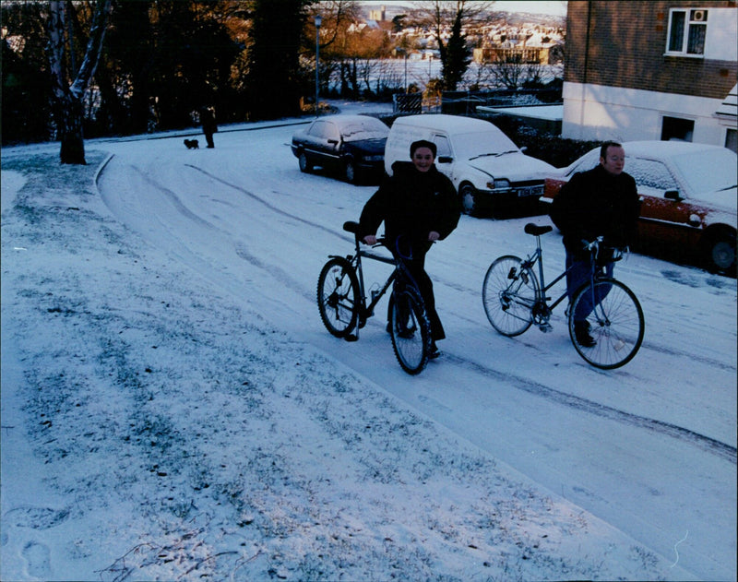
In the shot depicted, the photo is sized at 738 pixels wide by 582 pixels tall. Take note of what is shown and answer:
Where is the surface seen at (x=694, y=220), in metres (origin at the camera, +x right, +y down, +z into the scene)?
(4.19, -0.90, 10.08)

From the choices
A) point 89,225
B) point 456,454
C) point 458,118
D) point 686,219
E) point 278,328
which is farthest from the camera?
point 458,118

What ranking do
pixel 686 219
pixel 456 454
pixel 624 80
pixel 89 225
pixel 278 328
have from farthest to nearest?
pixel 624 80 > pixel 89 225 > pixel 686 219 > pixel 278 328 > pixel 456 454

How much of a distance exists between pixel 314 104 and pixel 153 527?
4620 centimetres

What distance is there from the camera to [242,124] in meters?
41.5

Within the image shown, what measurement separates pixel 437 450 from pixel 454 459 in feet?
0.54

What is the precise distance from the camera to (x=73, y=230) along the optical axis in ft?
38.1

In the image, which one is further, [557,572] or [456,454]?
[456,454]

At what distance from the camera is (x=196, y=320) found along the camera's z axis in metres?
7.69

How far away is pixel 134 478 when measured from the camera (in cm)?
443

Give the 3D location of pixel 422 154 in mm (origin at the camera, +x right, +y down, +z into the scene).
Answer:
(436, -1122, 6434)

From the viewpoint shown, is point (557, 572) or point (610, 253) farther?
point (610, 253)

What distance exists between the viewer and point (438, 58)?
54094mm

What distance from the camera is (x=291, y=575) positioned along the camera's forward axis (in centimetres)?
357

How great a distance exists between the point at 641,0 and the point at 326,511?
66.6 ft

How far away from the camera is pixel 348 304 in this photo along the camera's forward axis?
23.9 feet

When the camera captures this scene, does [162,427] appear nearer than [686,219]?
Yes

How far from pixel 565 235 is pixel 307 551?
3971mm

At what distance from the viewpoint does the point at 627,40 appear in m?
21.4

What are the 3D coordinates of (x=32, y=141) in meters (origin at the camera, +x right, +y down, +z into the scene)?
(-15.74, -7.00, 36.66)

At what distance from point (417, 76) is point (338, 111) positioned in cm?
843

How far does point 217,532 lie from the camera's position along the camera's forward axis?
12.8ft

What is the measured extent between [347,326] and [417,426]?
218 cm
